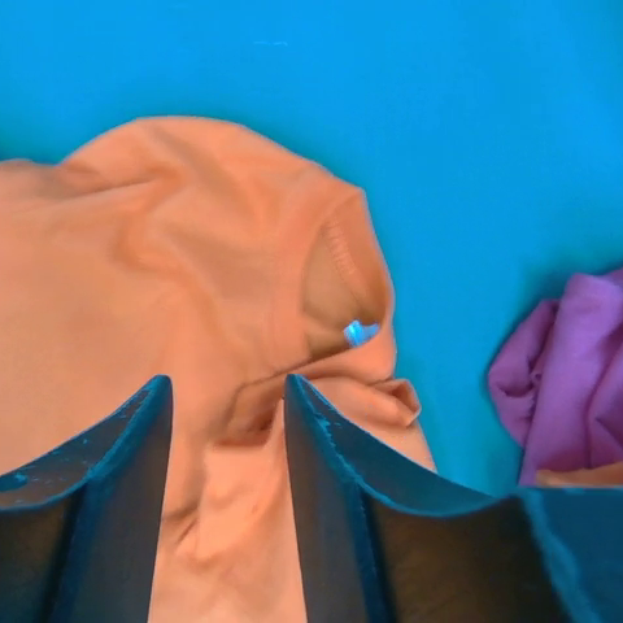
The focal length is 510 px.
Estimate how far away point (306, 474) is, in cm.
10.2
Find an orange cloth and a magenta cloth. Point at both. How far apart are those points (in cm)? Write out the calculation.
Orange cloth: at (8, 297), depth ≈ 31.2 cm
Magenta cloth: at (573, 375), depth ≈ 29.0 cm
Offset in the image plane ≈ 33.8 cm
Depth offset = 31.2 − 29.0 = 2.2 cm
Total distance = √(offset in the image plane² + depth offset²) = √(33.8² + 2.2²) = 33.9 cm
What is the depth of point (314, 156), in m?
0.32
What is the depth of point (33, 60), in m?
0.32
